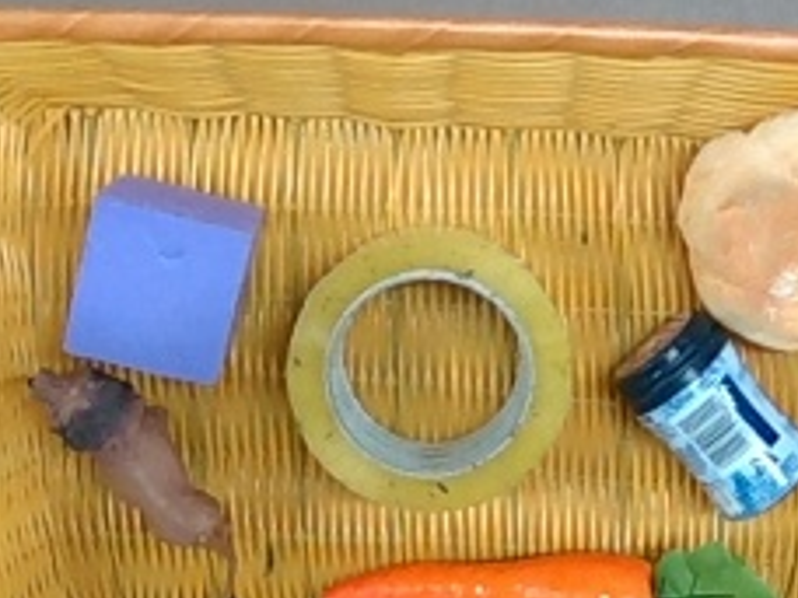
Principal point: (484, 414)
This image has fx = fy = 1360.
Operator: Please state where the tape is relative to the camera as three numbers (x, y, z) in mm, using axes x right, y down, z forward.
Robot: (-36, 22, 540)
